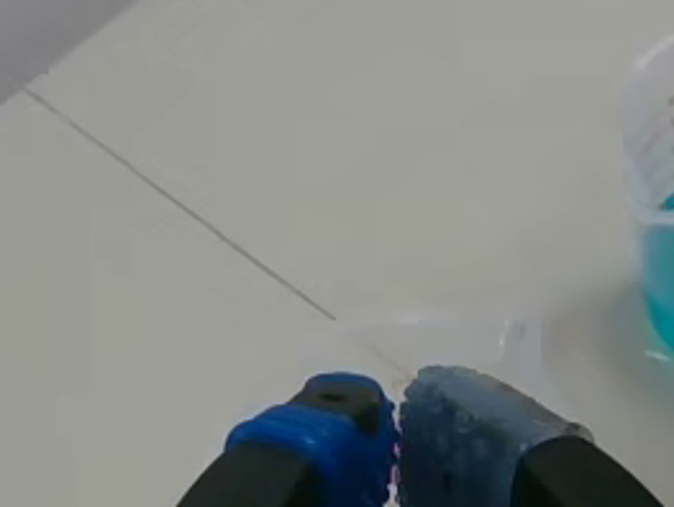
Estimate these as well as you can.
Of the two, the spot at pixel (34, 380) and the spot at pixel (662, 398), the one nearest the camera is the spot at pixel (662, 398).
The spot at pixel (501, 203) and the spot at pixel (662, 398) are twelve centimetres apart.
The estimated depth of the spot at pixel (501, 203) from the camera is forty-three centimetres.
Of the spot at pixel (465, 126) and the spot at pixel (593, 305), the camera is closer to the spot at pixel (593, 305).
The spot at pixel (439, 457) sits ten centimetres from the camera.
